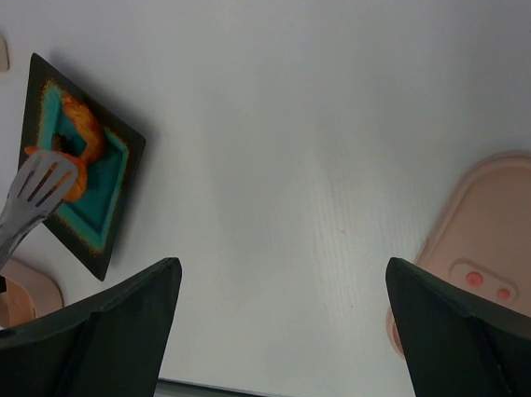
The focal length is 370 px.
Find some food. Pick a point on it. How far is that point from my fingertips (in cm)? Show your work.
Where the fingertips would meet: pixel (282, 265), depth ≈ 14.9 cm
Food: pixel (78, 113), depth ≈ 39.2 cm
Ahead = object depth − fingertip depth = 39.2 − 14.9 = 24.3 cm
Right of the fingertips ≈ -22.3 cm
Down from the fingertips ≈ -13.2 cm
Straight-line distance = √(ahead² + right² + down²) = √(24.3² + (-22.3)² + (-13.2)²) = 35.5 cm
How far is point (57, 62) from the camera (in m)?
0.446
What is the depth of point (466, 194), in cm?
26.3
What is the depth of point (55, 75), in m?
0.420
